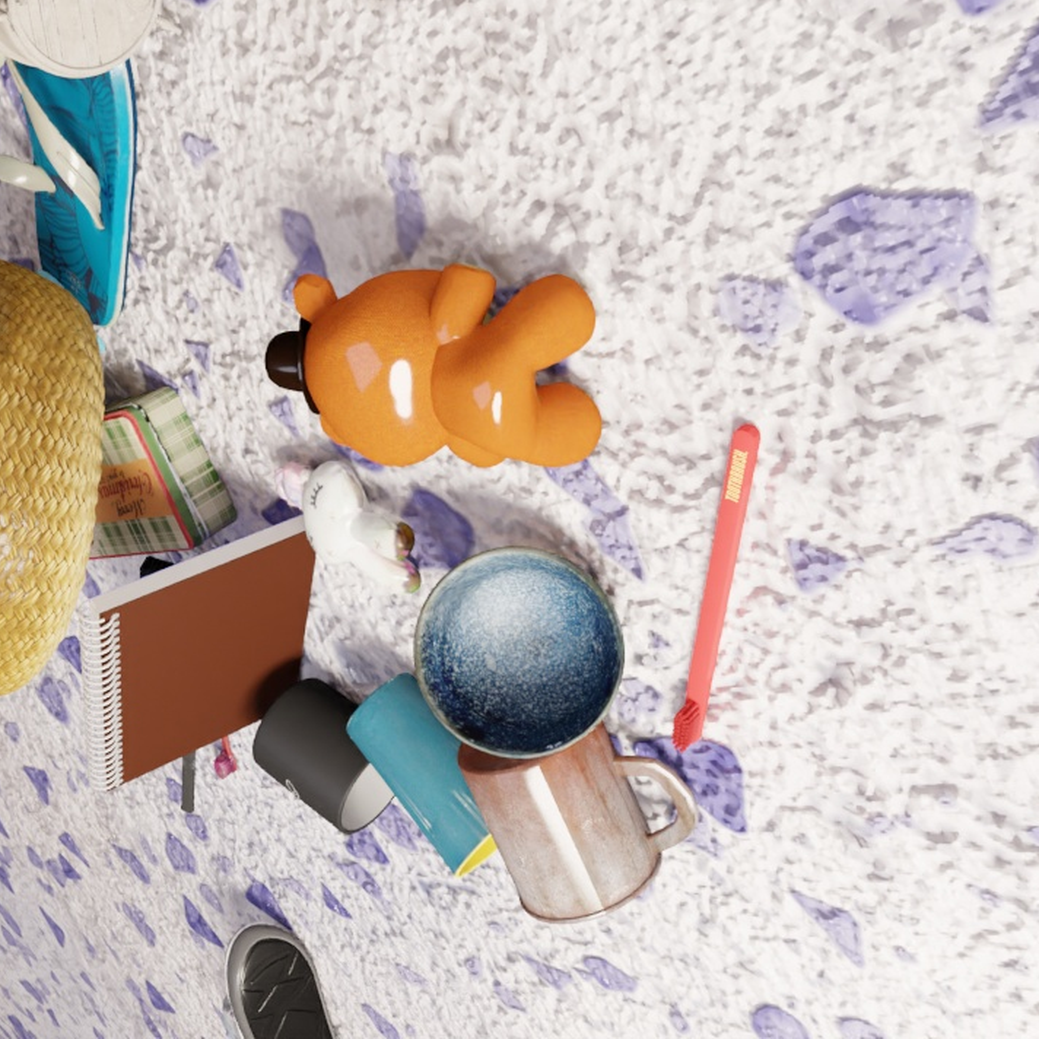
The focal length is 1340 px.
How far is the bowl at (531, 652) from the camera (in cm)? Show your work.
Endpoints: (518, 546), (518, 758)
True size ≈ 11.8 cm
Apparent size = 758 − 546 = 212 px
Distance from the camera = focal length × true size / apparent size = 1340 × 11.8 / 212 = 74.6 cm
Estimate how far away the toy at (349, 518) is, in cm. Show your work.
Endpoints: (286, 463), (412, 593)
True size ≈ 11.4 cm
Apparent size = √((412 − 286)² + (593 − 463)²) = 181 px
Distance from the camera = focal length × true size / apparent size = 1340 × 11.4 / 181 = 84.4 cm
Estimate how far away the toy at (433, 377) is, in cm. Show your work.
Endpoints: (267, 345), (586, 343)
True size ≈ 16.0 cm
Apparent size = √((586 − 267)² + (345 − 343)²) = 319 px
Distance from the camera = focal length × true size / apparent size = 1340 × 16.0 / 319 = 67.2 cm
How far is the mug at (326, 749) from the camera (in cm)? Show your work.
Endpoints: (270, 705), (390, 801)
True size ≈ 11.2 cm
Apparent size = √((390 − 270)² + (801 − 705)²) = 154 px
Distance from the camera = focal length × true size / apparent size = 1340 × 11.2 / 154 = 97.5 cm
